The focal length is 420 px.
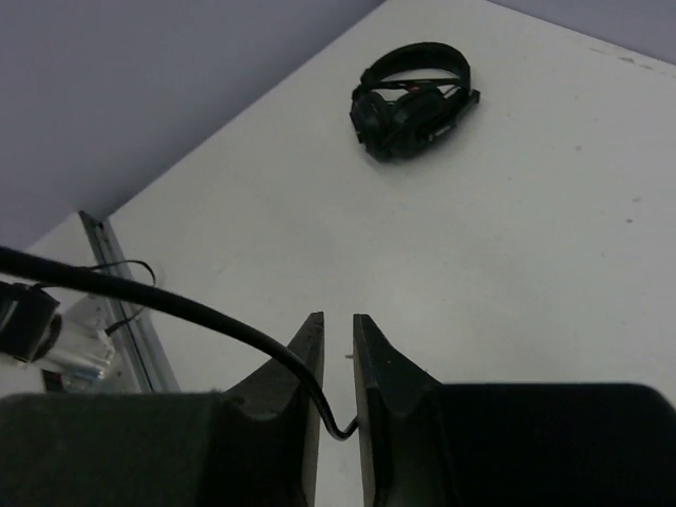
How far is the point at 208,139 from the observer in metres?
0.71

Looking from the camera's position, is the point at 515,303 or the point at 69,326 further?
the point at 69,326

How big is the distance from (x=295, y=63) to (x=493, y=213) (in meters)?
0.50

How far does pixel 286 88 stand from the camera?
71.0 centimetres

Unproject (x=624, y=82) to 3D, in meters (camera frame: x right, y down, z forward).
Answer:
(0.342, -0.211, 0.498)

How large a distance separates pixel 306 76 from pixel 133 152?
321mm

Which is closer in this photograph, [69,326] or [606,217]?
[606,217]

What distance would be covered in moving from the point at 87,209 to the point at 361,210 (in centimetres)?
50.6

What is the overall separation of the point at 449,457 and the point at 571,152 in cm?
52.7

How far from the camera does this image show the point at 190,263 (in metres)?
0.58

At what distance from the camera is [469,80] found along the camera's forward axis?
0.54 m

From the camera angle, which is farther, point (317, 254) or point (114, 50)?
point (114, 50)

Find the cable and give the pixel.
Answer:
(158, 299)

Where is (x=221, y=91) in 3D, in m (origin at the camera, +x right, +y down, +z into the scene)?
(-0.211, -0.286, 0.715)

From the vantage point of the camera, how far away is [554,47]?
563 millimetres

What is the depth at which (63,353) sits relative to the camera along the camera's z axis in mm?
485

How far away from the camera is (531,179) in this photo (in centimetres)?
47.5

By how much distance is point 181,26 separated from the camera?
62.1cm
